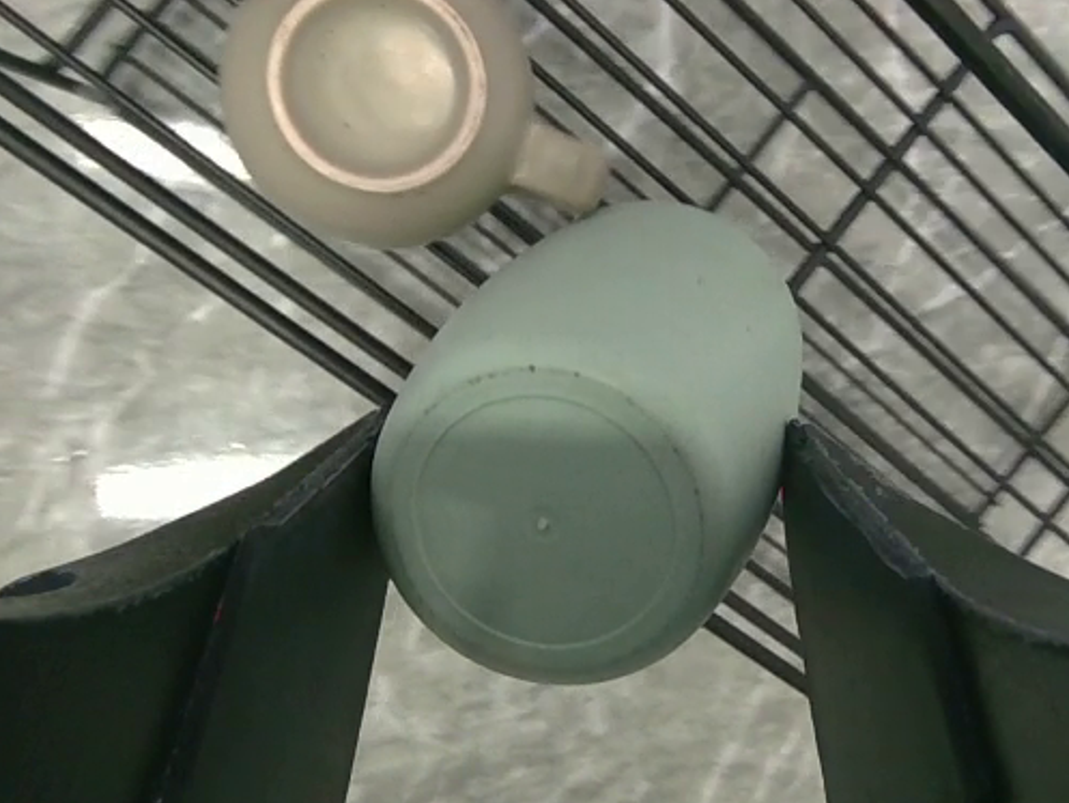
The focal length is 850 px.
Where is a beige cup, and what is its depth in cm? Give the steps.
Position in the image: (373, 78)
Edge pixels: (227, 120), (527, 62)
Size in the image = sqrt((527 - 227)^2 + (120 - 62)^2) = 306 px
Physical size: about 5.7 cm
Distance from the camera = focal length * physical size / size in the image = 850 * 5.7 / 306 = 15.8 cm
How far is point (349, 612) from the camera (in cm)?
11.6
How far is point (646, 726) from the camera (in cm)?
41.1
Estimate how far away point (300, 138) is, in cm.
15.5
